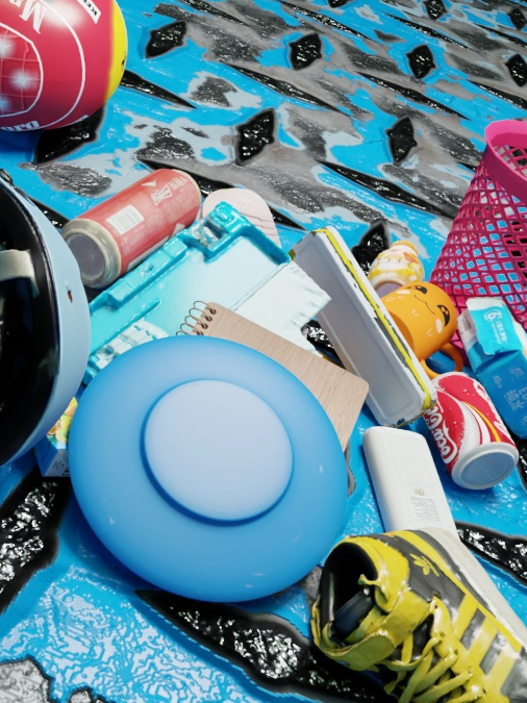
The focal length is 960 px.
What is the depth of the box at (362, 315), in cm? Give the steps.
Edges: (304, 236), (415, 420)
Physical size across the view ≈ 20.9 cm
Size in the image = √((415 − 304)² + (420 − 236)²) = 215 px
Depth = focal length × physical size / size in the image = 960 × 20.9 / 215 = 93.3 cm
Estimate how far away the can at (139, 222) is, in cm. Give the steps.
Edges: (76, 260), (199, 188)
Physical size across the view ≈ 13.5 cm
Size in the image = √((199 − 76)² + (260 − 188)²) = 143 px
Depth = focal length × physical size / size in the image = 960 × 13.5 / 143 = 90.6 cm
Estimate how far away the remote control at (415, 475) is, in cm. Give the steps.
Edges: (367, 428), (456, 538)
Physical size across the view ≈ 12.3 cm
Size in the image = √((456 − 367)² + (538 − 428)²) = 141 px
Depth = focal length × physical size / size in the image = 960 × 12.3 / 141 = 83.7 cm
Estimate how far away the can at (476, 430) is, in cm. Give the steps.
Edges: (438, 375), (493, 486)
Physical size across the view ≈ 11.7 cm
Size in the image = √((493 − 438)² + (486 − 375)²) = 124 px
Depth = focal length × physical size / size in the image = 960 × 11.7 / 124 = 90.6 cm
